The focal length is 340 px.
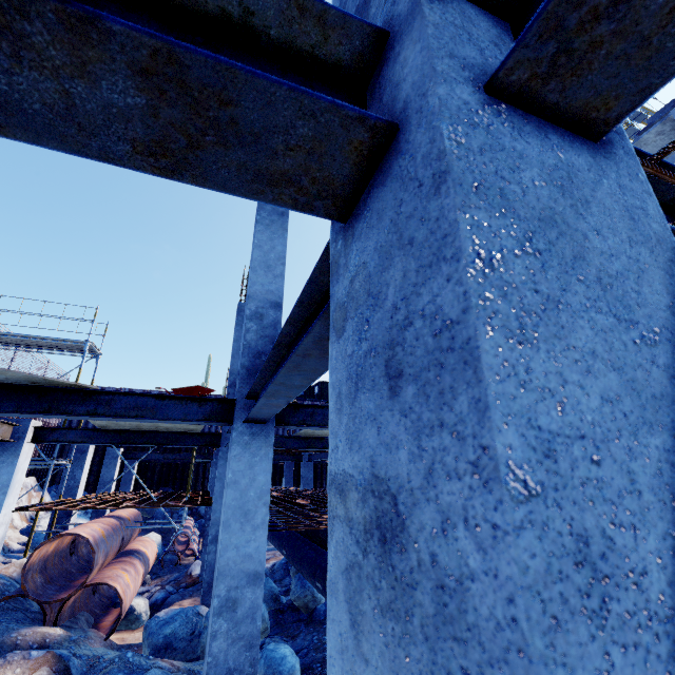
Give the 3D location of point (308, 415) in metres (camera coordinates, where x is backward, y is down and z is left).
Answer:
(-5.70, 1.31, 0.49)

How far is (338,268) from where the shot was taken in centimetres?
106

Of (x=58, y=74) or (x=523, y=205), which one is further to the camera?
(x=58, y=74)

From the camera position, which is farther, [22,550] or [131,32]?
[22,550]

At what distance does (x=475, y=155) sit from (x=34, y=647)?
9.69 m

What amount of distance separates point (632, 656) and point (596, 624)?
0.17 feet

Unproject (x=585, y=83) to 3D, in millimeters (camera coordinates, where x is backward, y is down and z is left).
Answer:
(-668, -502, -492)

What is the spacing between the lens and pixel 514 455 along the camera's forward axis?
0.39 m

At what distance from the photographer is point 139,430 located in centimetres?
894

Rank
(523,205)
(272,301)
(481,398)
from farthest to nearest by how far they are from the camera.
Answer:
1. (272,301)
2. (523,205)
3. (481,398)

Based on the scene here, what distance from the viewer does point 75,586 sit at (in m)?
7.76

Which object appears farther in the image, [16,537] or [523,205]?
[16,537]

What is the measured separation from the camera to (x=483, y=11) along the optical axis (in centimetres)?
84

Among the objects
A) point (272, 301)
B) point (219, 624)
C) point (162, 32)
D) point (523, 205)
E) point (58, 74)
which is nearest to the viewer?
point (523, 205)

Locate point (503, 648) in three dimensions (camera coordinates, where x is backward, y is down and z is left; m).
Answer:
(-0.35, 0.32, -0.17)

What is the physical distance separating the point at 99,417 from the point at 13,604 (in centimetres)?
688

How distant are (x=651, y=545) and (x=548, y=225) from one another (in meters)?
0.49

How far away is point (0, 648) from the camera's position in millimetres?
5699

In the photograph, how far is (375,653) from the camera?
1.87 feet

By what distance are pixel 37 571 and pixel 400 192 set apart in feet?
36.4

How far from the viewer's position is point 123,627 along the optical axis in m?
9.71

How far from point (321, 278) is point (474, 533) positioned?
1717mm

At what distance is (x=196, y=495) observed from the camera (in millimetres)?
13812
